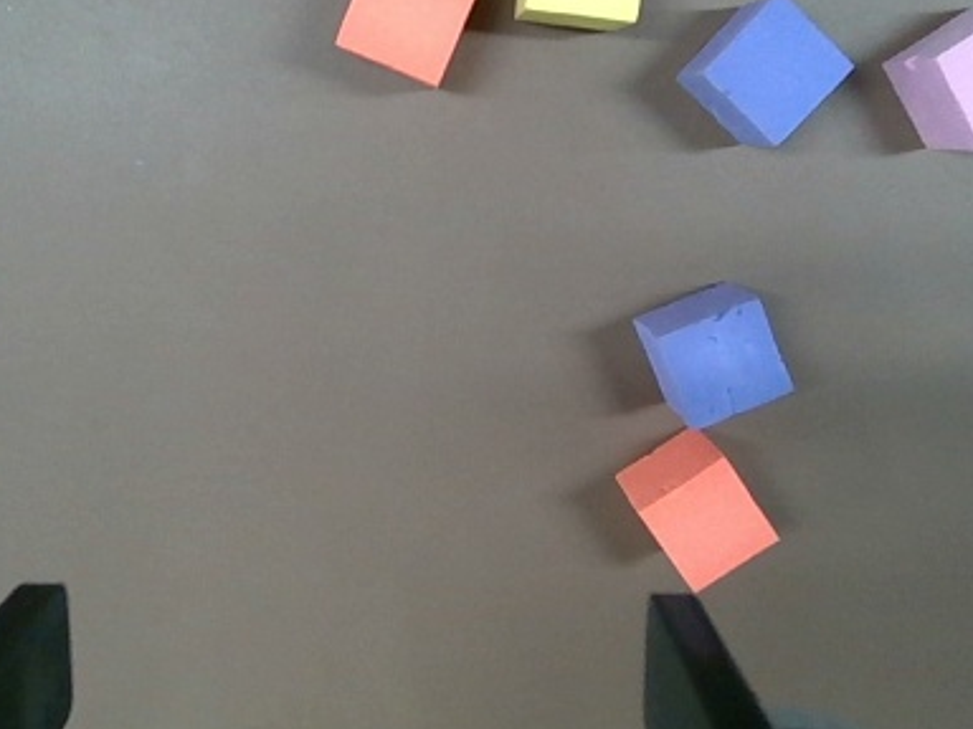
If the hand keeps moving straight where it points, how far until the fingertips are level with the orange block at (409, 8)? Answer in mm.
371 mm
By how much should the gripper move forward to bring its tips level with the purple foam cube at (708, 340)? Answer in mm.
384 mm
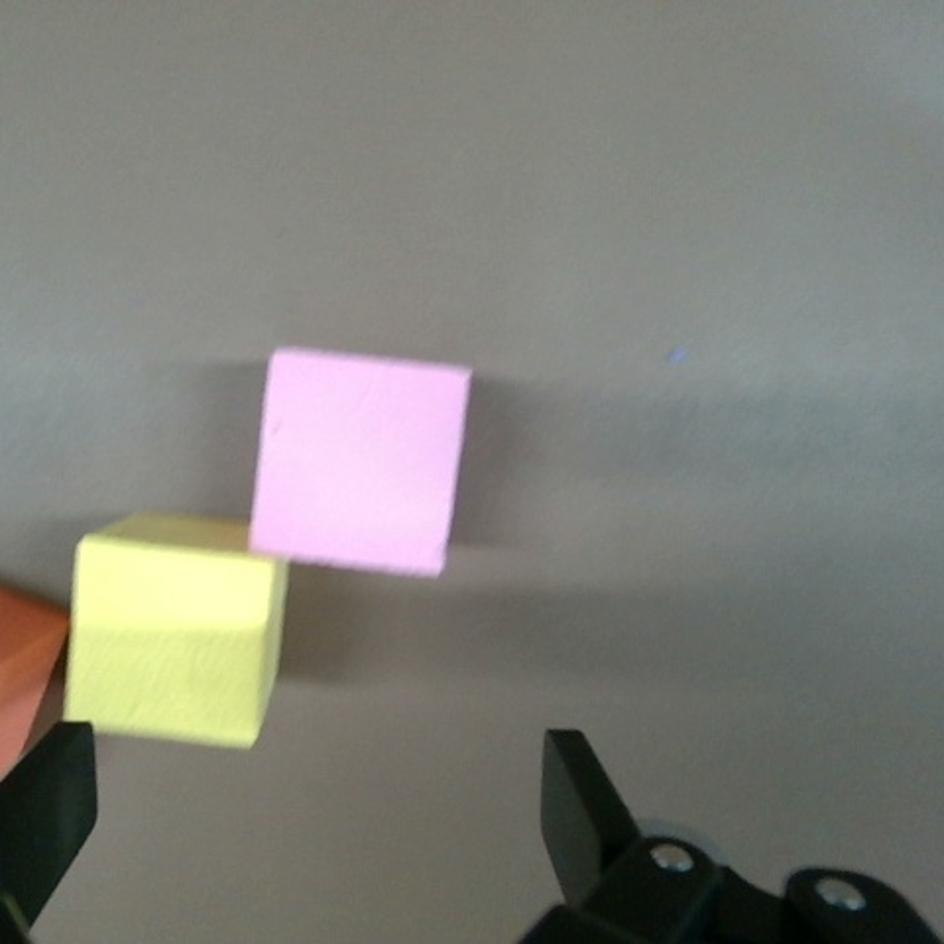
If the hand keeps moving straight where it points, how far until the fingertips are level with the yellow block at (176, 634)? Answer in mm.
70 mm
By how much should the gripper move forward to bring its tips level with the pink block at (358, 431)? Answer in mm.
73 mm
